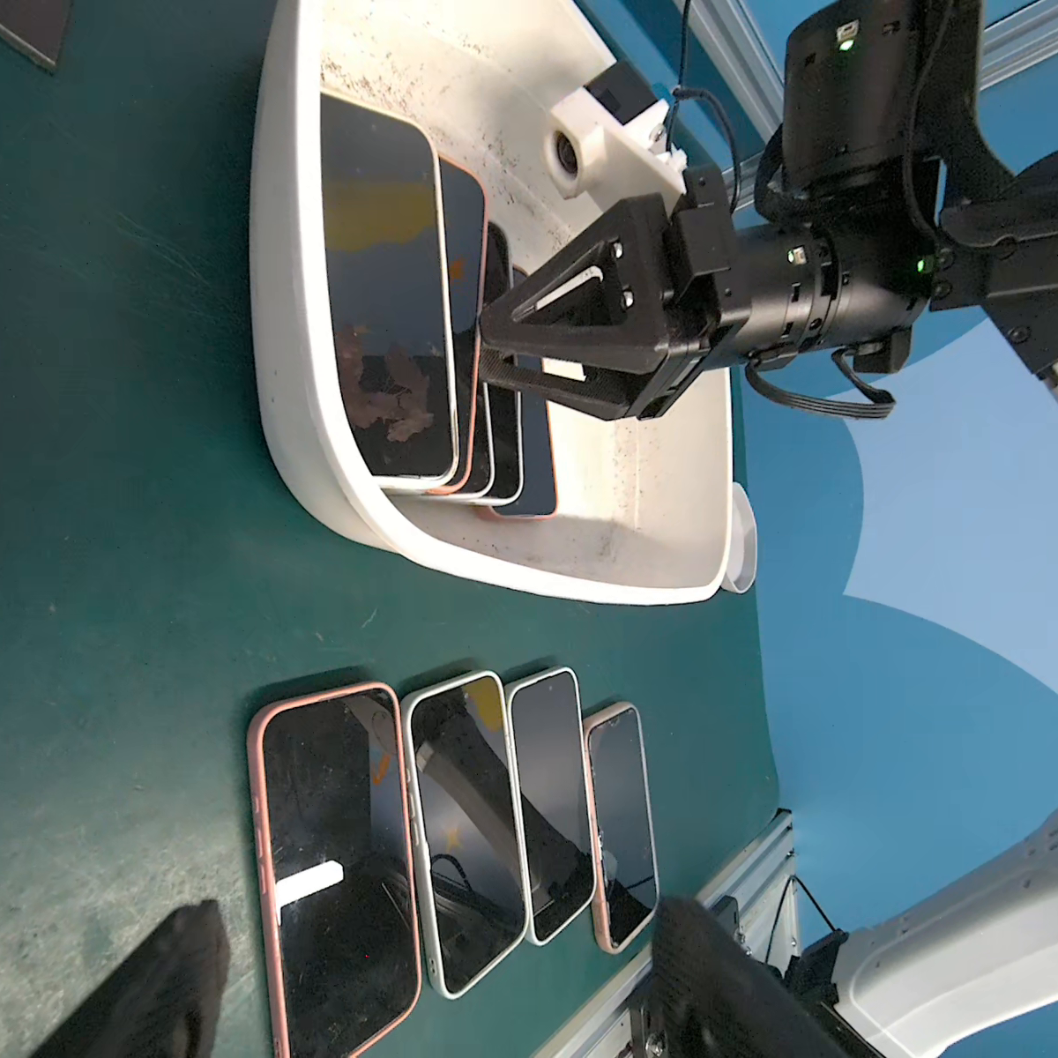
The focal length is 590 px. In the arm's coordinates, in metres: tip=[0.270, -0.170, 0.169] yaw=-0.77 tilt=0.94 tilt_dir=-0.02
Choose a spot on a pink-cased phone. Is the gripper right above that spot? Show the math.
Pink-cased phone: at (280, 707)
Going straight down, the gripper lands at: (120, 769)
Offset right in the image ~ 0.055 m
Offset up in the image ~ 0.016 m
Image right, in the arm's axes = (cos(yaw), sin(yaw)) = (cos(-0.77), sin(-0.77)) = (0.718, -0.696)
Image up, in the arm's axes = (-sin(yaw), cos(yaw)) = (0.696, 0.718)
Move = offset right * image right + offset up * image up = 0.055 * (0.718, -0.696) + 0.016 * (0.696, 0.718) = (0.051, -0.027) m
Goal = tip + move = (0.270, -0.170) + (0.051, -0.027) = (0.321, -0.197) m
Distance to move = sqrt(0.051**2 + (-0.027)**2) = 0.058 m
Lined up (within 0.02 m)? 0.058 >= 0.02, so no
